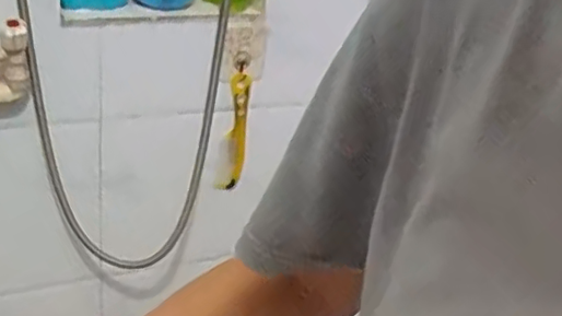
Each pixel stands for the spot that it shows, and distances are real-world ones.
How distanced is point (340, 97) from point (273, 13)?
69.4 centimetres

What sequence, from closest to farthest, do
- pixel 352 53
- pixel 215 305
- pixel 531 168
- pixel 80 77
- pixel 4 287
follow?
1. pixel 531 168
2. pixel 352 53
3. pixel 215 305
4. pixel 80 77
5. pixel 4 287

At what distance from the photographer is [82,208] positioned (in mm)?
1010

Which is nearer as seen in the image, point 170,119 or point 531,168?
point 531,168

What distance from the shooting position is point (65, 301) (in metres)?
1.05

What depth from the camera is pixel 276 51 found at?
1002 millimetres

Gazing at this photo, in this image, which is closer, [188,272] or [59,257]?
[59,257]

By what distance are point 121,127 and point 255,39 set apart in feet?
0.81

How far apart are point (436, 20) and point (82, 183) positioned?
817 mm

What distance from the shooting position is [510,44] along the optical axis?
236 mm

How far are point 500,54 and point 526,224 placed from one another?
0.206ft

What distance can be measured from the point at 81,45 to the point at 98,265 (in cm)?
38.5

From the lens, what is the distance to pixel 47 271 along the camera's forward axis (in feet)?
3.37

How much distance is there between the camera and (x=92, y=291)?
1074 millimetres

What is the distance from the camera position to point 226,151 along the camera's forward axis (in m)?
1.07

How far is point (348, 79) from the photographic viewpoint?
1.032ft

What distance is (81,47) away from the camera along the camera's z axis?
2.918 ft

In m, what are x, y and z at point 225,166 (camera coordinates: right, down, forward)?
(-0.092, 0.015, 1.075)

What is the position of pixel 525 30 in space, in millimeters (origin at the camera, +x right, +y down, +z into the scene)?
(82, -43, 232)

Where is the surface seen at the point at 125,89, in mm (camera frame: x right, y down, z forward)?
(-234, -103, 961)

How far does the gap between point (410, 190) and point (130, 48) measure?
0.74 metres

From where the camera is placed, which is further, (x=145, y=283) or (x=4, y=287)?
(x=145, y=283)

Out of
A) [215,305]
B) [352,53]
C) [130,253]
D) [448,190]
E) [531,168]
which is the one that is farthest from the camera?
[130,253]
